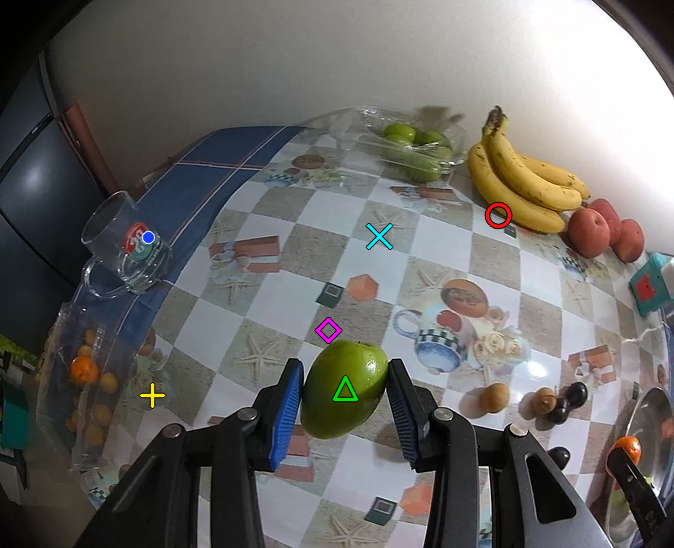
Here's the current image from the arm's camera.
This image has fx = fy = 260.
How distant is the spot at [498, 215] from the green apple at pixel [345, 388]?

~31.8cm

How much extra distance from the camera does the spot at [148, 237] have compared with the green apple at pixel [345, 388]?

That's about 13.4cm.

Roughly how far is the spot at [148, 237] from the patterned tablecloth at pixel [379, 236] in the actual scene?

Estimated: 27.0cm.

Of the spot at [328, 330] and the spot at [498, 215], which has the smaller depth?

Going with the spot at [328, 330].

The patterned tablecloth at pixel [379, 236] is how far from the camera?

Somewhere near 27.5cm.

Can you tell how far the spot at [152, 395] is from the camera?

Somewhere near 20.4cm.

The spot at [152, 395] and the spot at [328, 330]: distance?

Roughly 20.2cm in a straight line.

